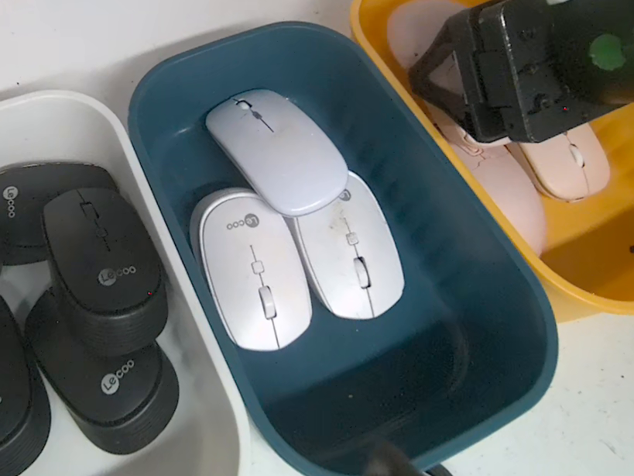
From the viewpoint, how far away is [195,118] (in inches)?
14.35

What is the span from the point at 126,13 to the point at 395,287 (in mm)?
290

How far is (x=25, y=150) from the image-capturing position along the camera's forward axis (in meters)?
0.300

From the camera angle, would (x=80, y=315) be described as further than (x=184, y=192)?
No

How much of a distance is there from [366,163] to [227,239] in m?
0.120

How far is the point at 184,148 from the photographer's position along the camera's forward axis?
360mm

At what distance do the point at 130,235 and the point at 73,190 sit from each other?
50mm

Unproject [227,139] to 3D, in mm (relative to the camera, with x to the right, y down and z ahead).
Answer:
(-58, -60, 339)

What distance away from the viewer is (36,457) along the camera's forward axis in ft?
0.838

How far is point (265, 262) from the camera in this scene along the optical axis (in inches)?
12.52

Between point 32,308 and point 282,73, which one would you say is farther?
point 282,73

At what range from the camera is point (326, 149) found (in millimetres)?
336

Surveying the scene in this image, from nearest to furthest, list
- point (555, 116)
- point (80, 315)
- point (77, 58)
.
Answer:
1. point (80, 315)
2. point (555, 116)
3. point (77, 58)

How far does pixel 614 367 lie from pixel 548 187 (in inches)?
4.22

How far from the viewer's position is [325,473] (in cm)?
25.0

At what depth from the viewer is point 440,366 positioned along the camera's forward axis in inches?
13.91

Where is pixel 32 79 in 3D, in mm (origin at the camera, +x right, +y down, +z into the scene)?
(-217, -114, 355)
